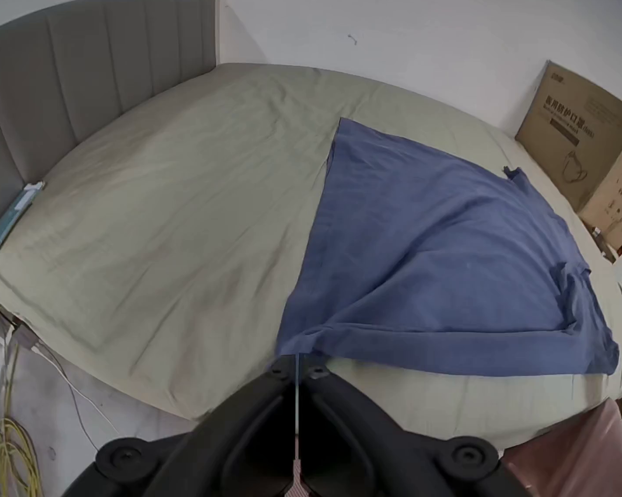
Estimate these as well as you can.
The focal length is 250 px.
The point at column 397, row 56 is more remote from the camera than the point at column 385, row 179 by 45.8 centimeters.
From the camera's viewpoint, the closer of the point at column 387, row 296 and the point at column 89, row 178 is the point at column 387, row 296.
The point at column 188, row 345 lies at roughly 16.8 centimeters from the camera.
Ranking the point at column 317, row 49 and the point at column 104, row 324 by depth, the farther comes out as the point at column 317, row 49.
Between the point at column 104, row 324 and the point at column 385, row 179, the distance is 38.9 centimeters.
